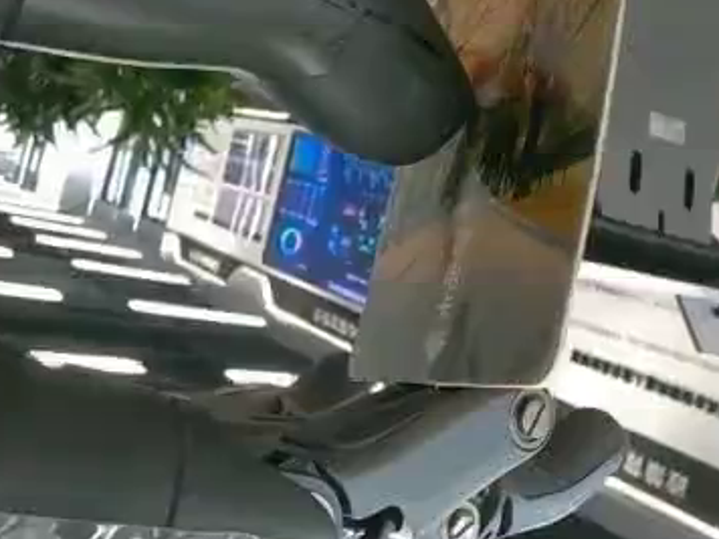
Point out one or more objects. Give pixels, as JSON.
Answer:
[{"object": "hotel card", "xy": [524, 77]}]

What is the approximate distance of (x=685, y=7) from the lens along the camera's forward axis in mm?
1014

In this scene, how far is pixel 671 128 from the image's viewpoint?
1018 millimetres

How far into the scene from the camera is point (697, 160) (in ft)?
3.429

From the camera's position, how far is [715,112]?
3.470 feet
